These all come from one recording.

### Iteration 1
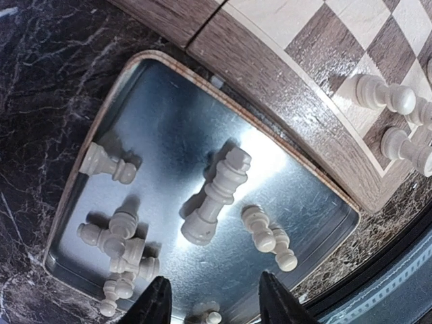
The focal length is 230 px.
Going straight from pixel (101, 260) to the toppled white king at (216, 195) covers 10 cm.
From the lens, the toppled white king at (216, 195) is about 11 cm away.
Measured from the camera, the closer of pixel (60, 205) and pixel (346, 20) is pixel (346, 20).
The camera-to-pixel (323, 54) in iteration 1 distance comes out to 8 cm.

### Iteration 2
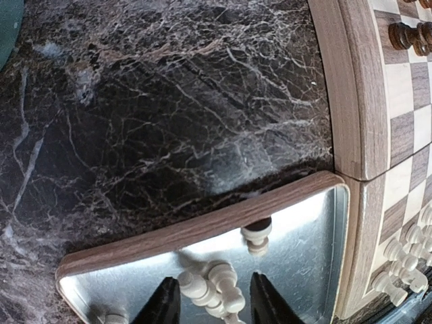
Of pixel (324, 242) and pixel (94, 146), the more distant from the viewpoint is pixel (324, 242).
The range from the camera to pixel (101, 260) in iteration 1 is 14 cm.
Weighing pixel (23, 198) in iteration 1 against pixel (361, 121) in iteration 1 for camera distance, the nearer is pixel (361, 121) in iteration 1.
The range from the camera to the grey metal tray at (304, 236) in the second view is 13 cm.
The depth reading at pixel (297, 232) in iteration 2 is 13 cm.
